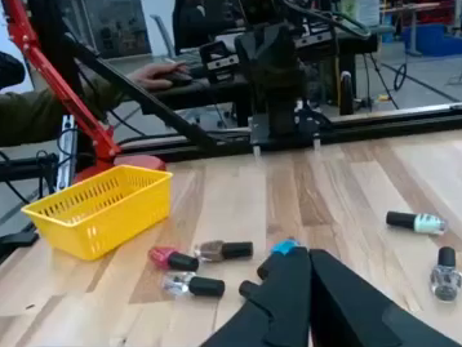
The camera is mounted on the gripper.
Q: If air were blown at the bottle @ <447, 277> from the photo's middle outward, which way would the bottle @ <447, 277> be pushed, left or right?
A: right
Q: In the camera image, which one lacks the other on its left side: the bottle @ <447, 277> or the black cap @ <235, 249>?
A: the black cap
